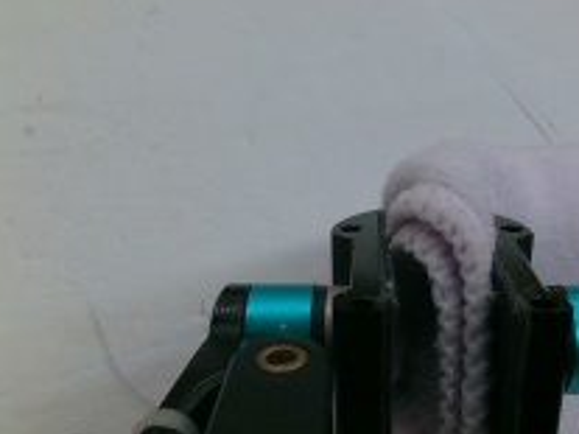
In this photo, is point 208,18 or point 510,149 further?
point 208,18

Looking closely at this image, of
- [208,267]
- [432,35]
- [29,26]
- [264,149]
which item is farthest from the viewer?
[432,35]

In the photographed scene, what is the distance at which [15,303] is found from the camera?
0.138m

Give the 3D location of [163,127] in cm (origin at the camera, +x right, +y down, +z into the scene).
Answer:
(-3.4, -2.5, 17.4)

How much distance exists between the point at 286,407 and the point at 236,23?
168 mm

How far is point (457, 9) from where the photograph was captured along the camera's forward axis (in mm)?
230

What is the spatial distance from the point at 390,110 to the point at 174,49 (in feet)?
0.229

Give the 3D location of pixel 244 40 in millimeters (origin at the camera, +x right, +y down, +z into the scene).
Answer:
(-14, -57, 202)

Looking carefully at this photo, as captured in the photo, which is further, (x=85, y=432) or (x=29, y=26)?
(x=29, y=26)

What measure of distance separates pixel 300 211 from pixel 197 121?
0.041 metres

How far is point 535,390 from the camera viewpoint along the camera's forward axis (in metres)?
0.072

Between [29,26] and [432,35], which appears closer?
[29,26]

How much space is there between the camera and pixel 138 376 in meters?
0.131

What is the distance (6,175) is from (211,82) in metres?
0.062

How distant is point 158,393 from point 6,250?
1.96 inches

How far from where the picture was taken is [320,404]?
2.40 inches

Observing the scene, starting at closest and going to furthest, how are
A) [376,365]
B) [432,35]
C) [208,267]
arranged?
[376,365]
[208,267]
[432,35]

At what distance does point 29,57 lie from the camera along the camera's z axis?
0.608 ft

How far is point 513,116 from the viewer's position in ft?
0.642

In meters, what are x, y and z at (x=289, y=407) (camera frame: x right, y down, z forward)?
(0.000, 0.019, 0.061)

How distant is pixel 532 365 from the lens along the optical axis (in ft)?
0.236

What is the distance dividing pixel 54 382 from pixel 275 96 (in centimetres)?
10.1

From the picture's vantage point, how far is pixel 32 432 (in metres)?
0.122
